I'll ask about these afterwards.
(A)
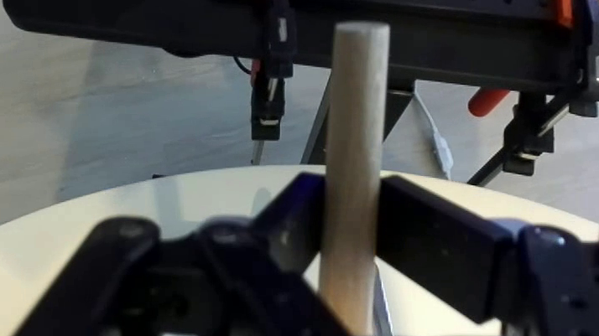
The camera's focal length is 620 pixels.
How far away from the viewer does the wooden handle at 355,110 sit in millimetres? 148 mm
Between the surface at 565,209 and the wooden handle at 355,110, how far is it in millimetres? 1284 mm
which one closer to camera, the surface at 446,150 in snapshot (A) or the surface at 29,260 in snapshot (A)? the surface at 29,260 in snapshot (A)
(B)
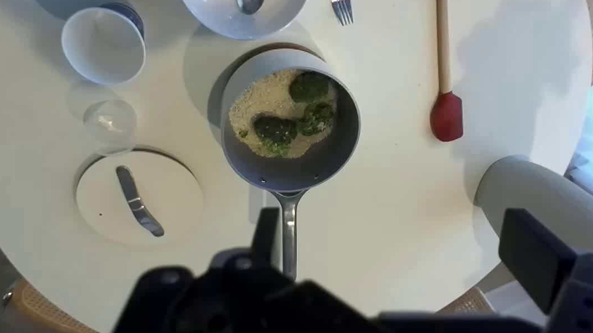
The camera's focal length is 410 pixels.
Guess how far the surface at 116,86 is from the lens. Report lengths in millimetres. 618 mm
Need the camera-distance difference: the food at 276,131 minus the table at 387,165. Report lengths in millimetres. -136 mm
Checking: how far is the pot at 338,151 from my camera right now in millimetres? 645 mm
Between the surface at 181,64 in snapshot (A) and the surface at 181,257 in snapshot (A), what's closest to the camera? the surface at 181,257 in snapshot (A)
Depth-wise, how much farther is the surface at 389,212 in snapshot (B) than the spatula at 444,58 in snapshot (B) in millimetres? 163 mm
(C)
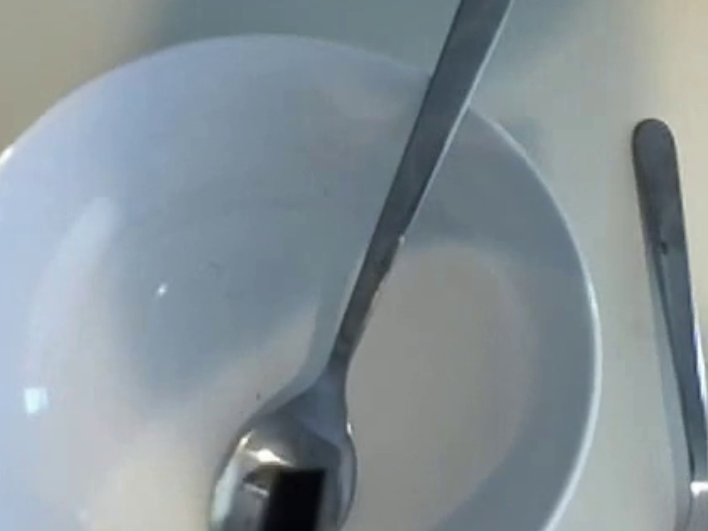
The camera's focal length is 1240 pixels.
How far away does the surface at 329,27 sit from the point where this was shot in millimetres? 410 mm
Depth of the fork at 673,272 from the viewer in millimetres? 381 mm
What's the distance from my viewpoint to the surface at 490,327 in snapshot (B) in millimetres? 90 mm
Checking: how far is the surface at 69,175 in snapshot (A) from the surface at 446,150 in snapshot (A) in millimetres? 765 mm
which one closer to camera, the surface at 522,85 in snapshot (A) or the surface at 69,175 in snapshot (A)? the surface at 522,85 in snapshot (A)
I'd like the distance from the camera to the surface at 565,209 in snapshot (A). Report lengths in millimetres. 1320 mm
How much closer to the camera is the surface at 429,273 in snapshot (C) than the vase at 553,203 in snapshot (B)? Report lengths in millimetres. 299 mm
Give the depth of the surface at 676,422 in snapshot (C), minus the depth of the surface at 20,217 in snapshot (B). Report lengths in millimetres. -324 mm
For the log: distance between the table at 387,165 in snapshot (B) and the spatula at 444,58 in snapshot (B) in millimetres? 217 mm
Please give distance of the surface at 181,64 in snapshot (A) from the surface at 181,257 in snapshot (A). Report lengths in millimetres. 1244 mm
